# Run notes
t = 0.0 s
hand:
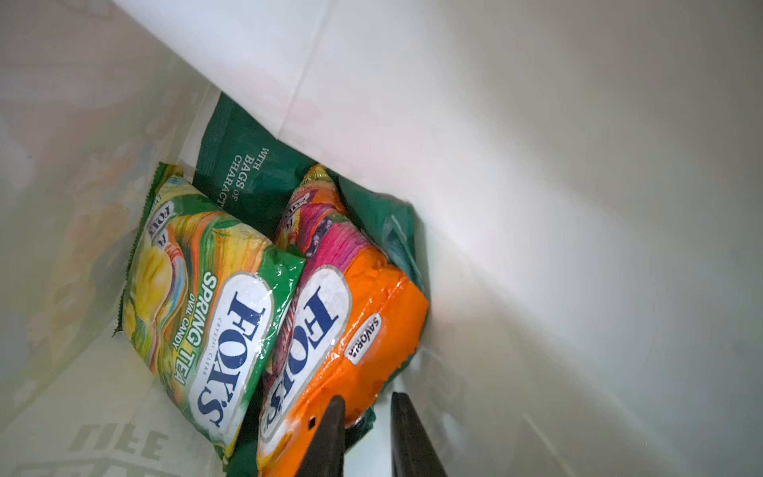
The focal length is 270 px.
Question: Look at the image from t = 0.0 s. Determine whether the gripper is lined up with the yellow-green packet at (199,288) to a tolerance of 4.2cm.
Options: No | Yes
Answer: No

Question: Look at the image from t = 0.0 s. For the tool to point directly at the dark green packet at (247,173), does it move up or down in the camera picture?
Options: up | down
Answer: up

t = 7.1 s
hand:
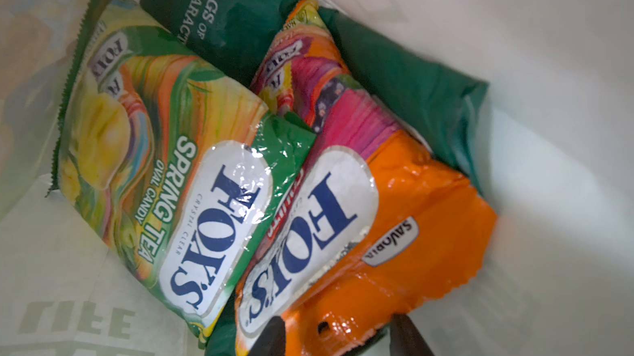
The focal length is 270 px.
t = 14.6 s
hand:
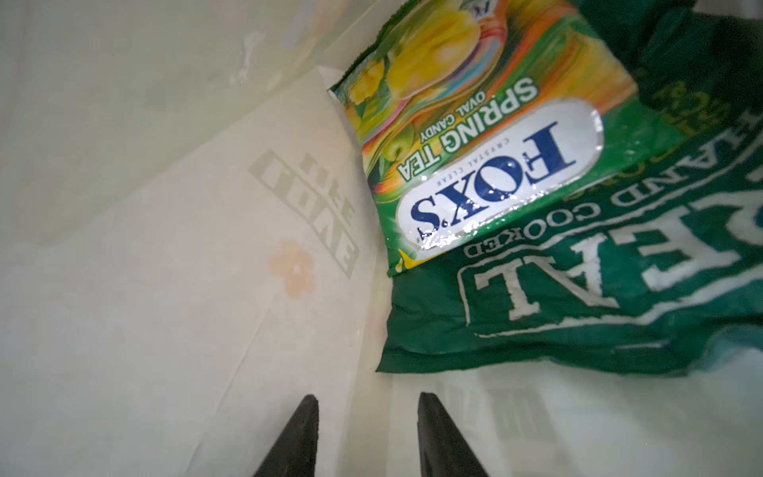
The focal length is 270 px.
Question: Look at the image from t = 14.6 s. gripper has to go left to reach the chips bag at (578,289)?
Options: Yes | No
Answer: No

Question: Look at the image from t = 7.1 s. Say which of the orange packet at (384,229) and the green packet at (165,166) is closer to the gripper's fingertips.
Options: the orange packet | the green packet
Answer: the orange packet

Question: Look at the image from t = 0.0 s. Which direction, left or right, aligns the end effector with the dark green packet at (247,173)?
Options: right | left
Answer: left

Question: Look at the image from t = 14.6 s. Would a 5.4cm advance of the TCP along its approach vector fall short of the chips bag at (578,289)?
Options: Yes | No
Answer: No

